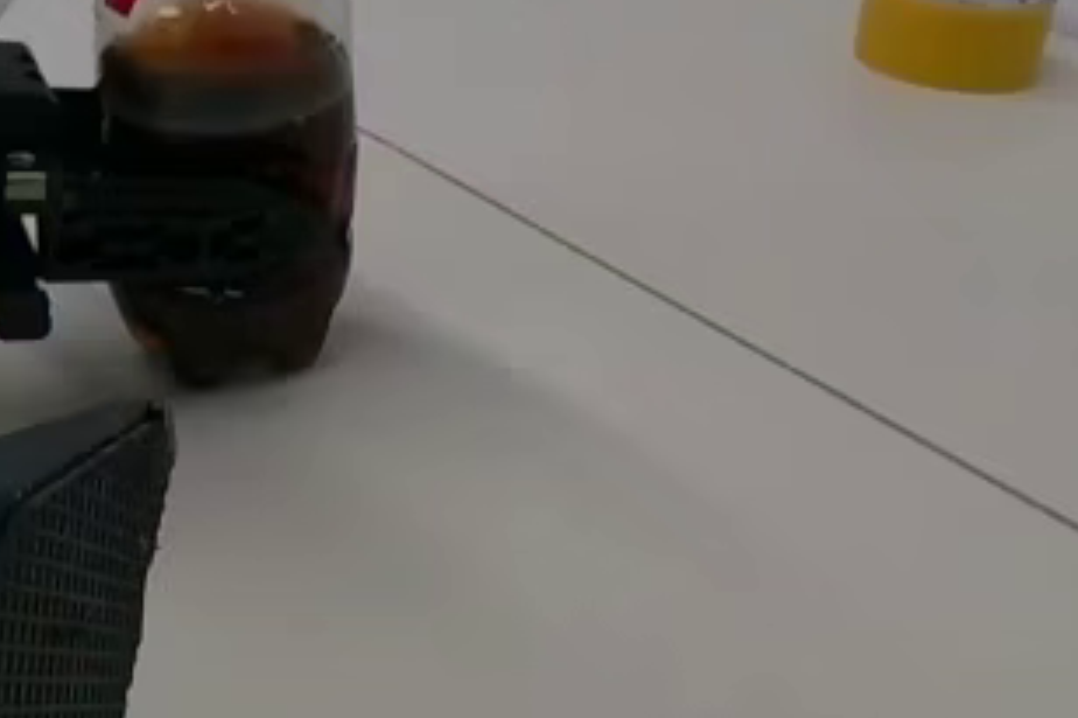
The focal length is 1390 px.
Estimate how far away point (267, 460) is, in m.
0.338
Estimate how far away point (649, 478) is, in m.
0.345
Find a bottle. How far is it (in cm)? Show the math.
Position in the image: (225, 82)
Edge pixels: (99, 76), (347, 64)
Span in the image = sqrt((347 - 99)^2 + (76 - 64)^2) = 248 px
True span: about 6.2 cm
Distance from the camera = focal length * true span / span in the image = 1390 * 6.2 / 248 = 34.8 cm
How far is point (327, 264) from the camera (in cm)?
36.3
